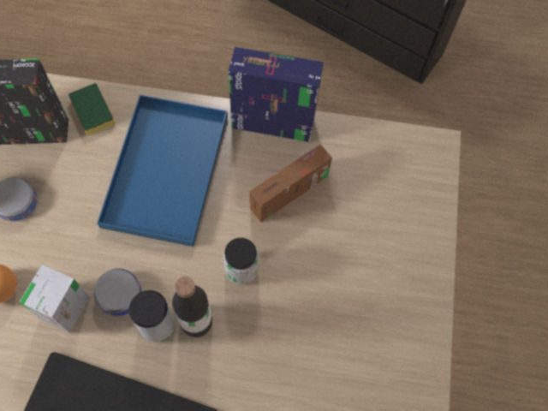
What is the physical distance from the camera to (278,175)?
126.5 cm

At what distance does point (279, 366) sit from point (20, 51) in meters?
1.70

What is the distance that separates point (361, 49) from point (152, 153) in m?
1.23

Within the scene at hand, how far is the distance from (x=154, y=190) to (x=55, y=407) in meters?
0.45

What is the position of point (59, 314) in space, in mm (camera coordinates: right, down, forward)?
(-370, 188, 1135)

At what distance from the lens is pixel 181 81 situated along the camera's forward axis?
91.62 inches

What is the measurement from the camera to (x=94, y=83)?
140.4cm

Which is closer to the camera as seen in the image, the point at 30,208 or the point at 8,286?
the point at 8,286

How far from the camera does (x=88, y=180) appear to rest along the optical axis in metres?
1.34

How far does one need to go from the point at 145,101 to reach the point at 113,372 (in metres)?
0.57

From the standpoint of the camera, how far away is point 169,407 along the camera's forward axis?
1160 mm

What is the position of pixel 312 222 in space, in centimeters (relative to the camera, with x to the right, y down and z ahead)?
(7.7, 3.3, 132.1)

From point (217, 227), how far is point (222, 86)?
3.654 ft

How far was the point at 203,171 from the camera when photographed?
4.448 ft

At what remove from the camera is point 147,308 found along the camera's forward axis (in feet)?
3.67

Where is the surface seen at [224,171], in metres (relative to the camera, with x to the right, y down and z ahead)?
(-0.101, -0.069, 1.361)

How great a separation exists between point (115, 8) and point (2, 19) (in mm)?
411

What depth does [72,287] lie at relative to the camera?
114.3cm

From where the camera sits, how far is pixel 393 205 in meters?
1.34
